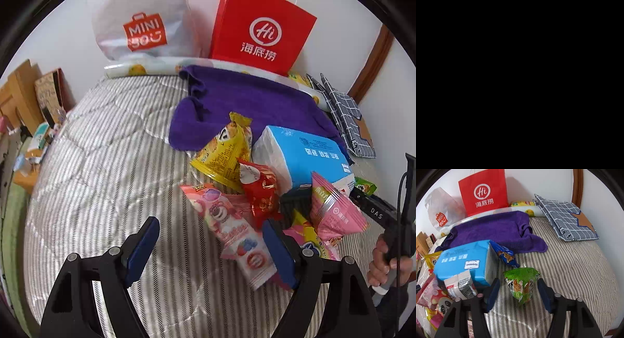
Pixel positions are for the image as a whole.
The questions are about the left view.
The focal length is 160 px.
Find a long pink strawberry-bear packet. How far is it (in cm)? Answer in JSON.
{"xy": [229, 228], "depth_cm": 11.7}
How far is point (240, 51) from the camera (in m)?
0.312
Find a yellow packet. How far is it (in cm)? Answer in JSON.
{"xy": [225, 153], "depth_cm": 15.5}
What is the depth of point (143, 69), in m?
0.270
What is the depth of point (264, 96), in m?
0.325
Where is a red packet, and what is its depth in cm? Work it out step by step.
Location: (261, 195)
Edges: (244, 195), (277, 185)
Size in the image = √((277 − 244)² + (195 − 185)²) = 34 px
Real size ≈ 3.3 cm
Distance = focal length × real size / size in the image = 160 × 3.3 / 34 = 15.5 cm
